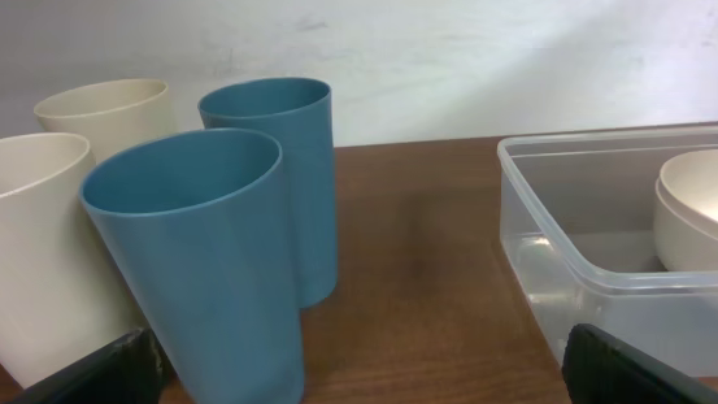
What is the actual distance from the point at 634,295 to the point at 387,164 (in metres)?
0.383

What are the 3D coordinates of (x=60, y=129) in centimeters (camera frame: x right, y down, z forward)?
(-21.9, -5.3, 31.1)

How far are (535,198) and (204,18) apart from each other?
1.599 ft

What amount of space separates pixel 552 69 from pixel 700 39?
0.673ft

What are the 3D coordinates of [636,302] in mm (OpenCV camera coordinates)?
(148, 53, 220)

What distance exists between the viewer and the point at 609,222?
1.304 ft

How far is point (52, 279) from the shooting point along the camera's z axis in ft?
0.754

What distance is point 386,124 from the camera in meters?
0.630

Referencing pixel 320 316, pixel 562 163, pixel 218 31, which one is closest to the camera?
pixel 320 316

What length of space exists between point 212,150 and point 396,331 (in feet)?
0.609

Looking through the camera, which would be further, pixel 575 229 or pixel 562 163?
pixel 575 229

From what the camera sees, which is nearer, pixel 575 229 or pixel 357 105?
pixel 575 229

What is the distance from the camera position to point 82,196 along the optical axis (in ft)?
0.600

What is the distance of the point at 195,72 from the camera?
1.939 ft

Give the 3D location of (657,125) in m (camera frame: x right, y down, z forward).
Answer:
(0.460, -0.118, 0.634)

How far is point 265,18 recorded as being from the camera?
557 mm

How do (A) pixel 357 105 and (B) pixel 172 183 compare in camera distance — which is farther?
(A) pixel 357 105

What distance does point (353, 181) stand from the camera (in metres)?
0.534

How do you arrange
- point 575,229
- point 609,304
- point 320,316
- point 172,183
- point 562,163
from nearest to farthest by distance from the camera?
point 609,304, point 172,183, point 320,316, point 562,163, point 575,229

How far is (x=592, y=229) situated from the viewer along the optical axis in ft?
1.316

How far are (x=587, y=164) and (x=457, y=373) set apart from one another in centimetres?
21.8

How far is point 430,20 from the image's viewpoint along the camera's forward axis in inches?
21.98

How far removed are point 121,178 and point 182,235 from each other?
0.080 metres
